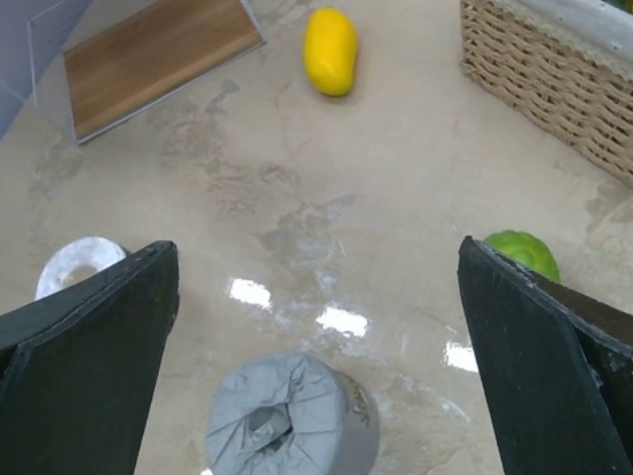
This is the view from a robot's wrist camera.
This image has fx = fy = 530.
Input: If the wrist camera were aimed at the dark grey roll at (290, 426), which way should it pan to aim at the cream roll at (80, 263), left or right?
Output: left
Input: The wicker fruit basket at (577, 112) sits toward which compass direction, west or east, if this photo was taken with the camera level and looking south?
Output: west
Input: If the cream roll at (80, 263) were moved slightly leftward in the frame, would it get farther from the dark grey roll at (290, 426) in the image?
Output: yes
